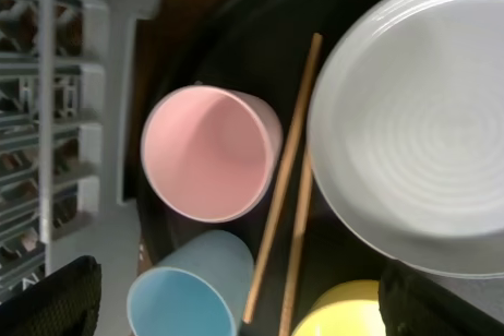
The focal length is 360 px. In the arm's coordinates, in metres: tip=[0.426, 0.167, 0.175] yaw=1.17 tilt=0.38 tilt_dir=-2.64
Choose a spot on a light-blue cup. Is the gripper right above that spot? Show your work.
Light-blue cup: pixel (187, 296)
Where the gripper would land: (309, 154)
Error right in the picture ≈ -0.079 m
Error up in the picture ≈ -0.107 m
Picture right, in the arm's axes = (cos(yaw), sin(yaw)) = (cos(1.17), sin(1.17)) = (0.390, 0.921)
Picture up, in the arm's axes = (-sin(yaw), cos(yaw)) = (-0.921, 0.390)
Move = error right × picture right + error up × picture up = -0.079 × (0.390, 0.921) + (-0.107) × (-0.921, 0.390) = (0.068, -0.114) m
Goal = tip + move = (0.426, 0.167) + (0.068, -0.114) = (0.494, 0.053) m
Length of the move = √(0.068² + (-0.114)²) = 0.133 m
Lined up (within 0.02 m)? 0.133 ≥ 0.02, so no
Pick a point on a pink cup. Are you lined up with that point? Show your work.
Pink cup: pixel (213, 129)
Where the gripper would land: (309, 154)
Error right in the picture ≈ -0.073 m
Error up in the picture ≈ 0.013 m
Picture right, in the arm's axes = (cos(yaw), sin(yaw)) = (cos(1.17), sin(1.17)) = (0.390, 0.921)
Picture up, in the arm's axes = (-sin(yaw), cos(yaw)) = (-0.921, 0.390)
Move = error right × picture right + error up × picture up = -0.073 × (0.390, 0.921) + 0.013 × (-0.921, 0.390) = (-0.040, -0.062) m
Goal = tip + move = (0.426, 0.167) + (-0.040, -0.062) = (0.386, 0.105) m
Length of the move = √((-0.040)² + (-0.062)²) = 0.074 m
Lined up (within 0.02 m)? 0.074 ≥ 0.02, so no
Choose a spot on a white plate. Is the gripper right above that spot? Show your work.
White plate: pixel (451, 114)
Where the gripper would land: (309, 154)
Error right in the picture ≈ 0.088 m
Error up in the picture ≈ 0.030 m
Picture right, in the arm's axes = (cos(yaw), sin(yaw)) = (cos(1.17), sin(1.17)) = (0.390, 0.921)
Picture up, in the arm's axes = (-sin(yaw), cos(yaw)) = (-0.921, 0.390)
Move = error right × picture right + error up × picture up = 0.088 × (0.390, 0.921) + 0.030 × (-0.921, 0.390) = (0.007, 0.093) m
Goal = tip + move = (0.426, 0.167) + (0.007, 0.093) = (0.433, 0.260) m
Length of the move = √(0.007² + 0.093²) = 0.093 m
Lined up (within 0.02 m)? 0.093 ≥ 0.02, so no
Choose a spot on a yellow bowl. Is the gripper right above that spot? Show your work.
Yellow bowl: pixel (342, 321)
Where the gripper would land: (309, 154)
Error right in the picture ≈ 0.031 m
Error up in the picture ≈ -0.137 m
Picture right, in the arm's axes = (cos(yaw), sin(yaw)) = (cos(1.17), sin(1.17)) = (0.390, 0.921)
Picture up, in the arm's axes = (-sin(yaw), cos(yaw)) = (-0.921, 0.390)
Move = error right × picture right + error up × picture up = 0.031 × (0.390, 0.921) + (-0.137) × (-0.921, 0.390) = (0.138, -0.025) m
Goal = tip + move = (0.426, 0.167) + (0.138, -0.025) = (0.564, 0.142) m
Length of the move = √(0.138² + (-0.025)²) = 0.140 m
Lined up (within 0.02 m)? 0.140 ≥ 0.02, so no
